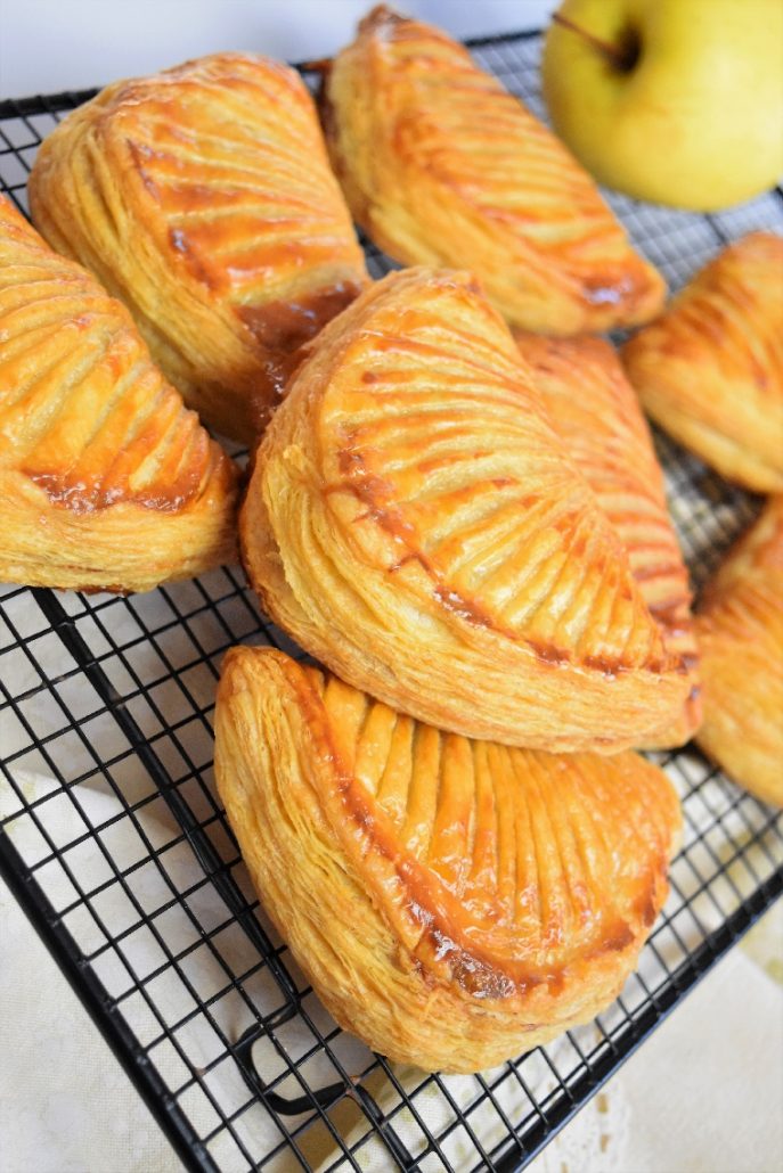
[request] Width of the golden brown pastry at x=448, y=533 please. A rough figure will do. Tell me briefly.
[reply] I'd estimate 0.07 m.
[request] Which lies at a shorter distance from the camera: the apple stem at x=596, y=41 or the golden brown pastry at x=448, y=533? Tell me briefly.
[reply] The golden brown pastry, it seems.
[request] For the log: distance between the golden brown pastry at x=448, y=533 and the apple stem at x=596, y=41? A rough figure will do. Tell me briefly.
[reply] About 0.20 m, straight-line.
